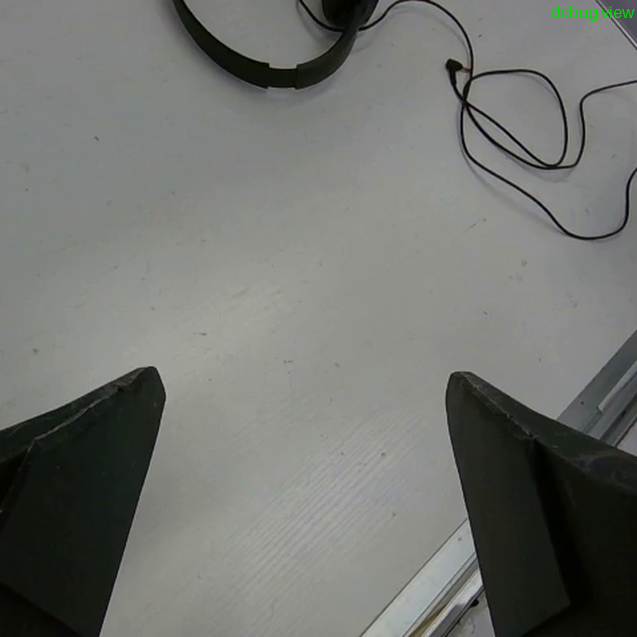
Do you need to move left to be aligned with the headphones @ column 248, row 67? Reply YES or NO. YES.
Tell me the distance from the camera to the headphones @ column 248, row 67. About 37.6 centimeters.
